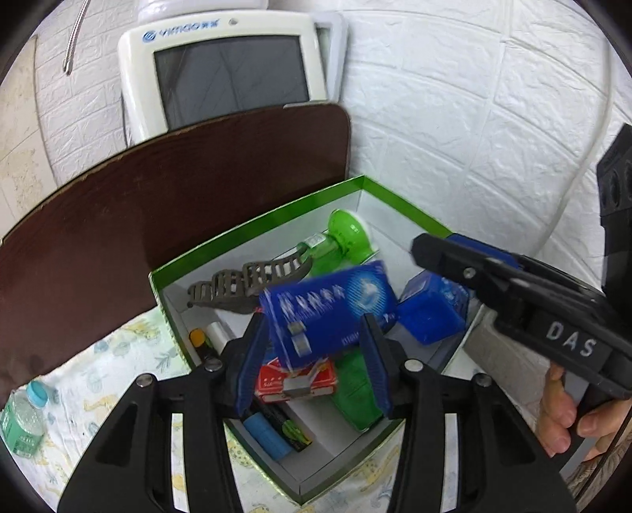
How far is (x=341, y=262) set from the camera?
253 mm

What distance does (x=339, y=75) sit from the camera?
0.229 metres

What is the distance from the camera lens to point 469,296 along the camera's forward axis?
0.646 feet

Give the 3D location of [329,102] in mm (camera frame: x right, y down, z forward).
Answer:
(13, -158, 208)

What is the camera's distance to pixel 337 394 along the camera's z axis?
0.552 feet

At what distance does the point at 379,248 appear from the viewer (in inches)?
12.18

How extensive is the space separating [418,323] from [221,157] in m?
0.224

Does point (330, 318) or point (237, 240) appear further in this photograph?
point (237, 240)

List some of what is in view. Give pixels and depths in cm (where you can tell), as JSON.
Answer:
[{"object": "white brick-pattern wall", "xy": [454, 118], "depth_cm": 17.8}, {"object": "patterned cloth", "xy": [119, 367]}]

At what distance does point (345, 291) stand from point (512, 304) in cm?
12.0

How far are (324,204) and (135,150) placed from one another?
21.2cm

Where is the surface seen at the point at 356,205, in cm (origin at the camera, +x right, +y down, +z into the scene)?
(5.5, -7.5, 33.4)

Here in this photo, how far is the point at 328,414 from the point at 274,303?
11.2 cm

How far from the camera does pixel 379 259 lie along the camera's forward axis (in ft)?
0.976

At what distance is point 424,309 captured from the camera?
0.193 meters

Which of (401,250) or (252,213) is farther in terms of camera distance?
(401,250)

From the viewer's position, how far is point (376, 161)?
0.280 metres
